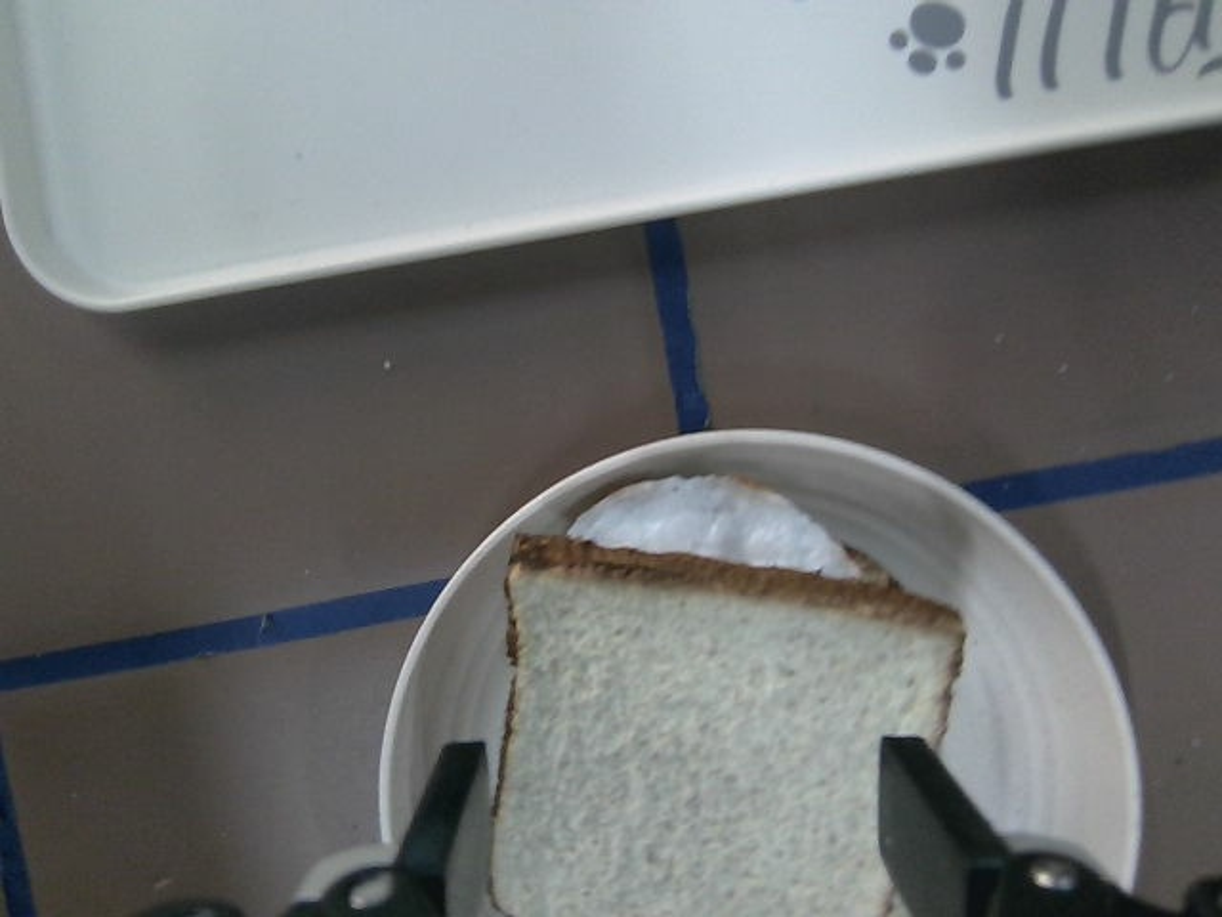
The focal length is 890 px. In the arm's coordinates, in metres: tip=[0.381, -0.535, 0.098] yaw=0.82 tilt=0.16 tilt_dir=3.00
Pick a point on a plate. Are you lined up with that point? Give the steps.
Plate: at (1041, 749)
Where the gripper would land: (685, 702)
Offset right in the image ~ 0.093 m
Offset up in the image ~ -0.021 m
Image right, in the arm's axes = (cos(yaw), sin(yaw)) = (cos(0.82), sin(0.82)) = (0.682, 0.731)
Image up, in the arm's axes = (-sin(yaw), cos(yaw)) = (-0.731, 0.682)
Move = offset right * image right + offset up * image up = 0.093 * (0.682, 0.731) + (-0.021) * (-0.731, 0.682) = (0.079, 0.054) m
New position = tip + move = (0.381, -0.535) + (0.079, 0.054) = (0.460, -0.481) m
Distance to move = sqrt(0.079**2 + 0.054**2) = 0.096 m
Lined up (within 0.02 m)? 0.096 >= 0.02, so no
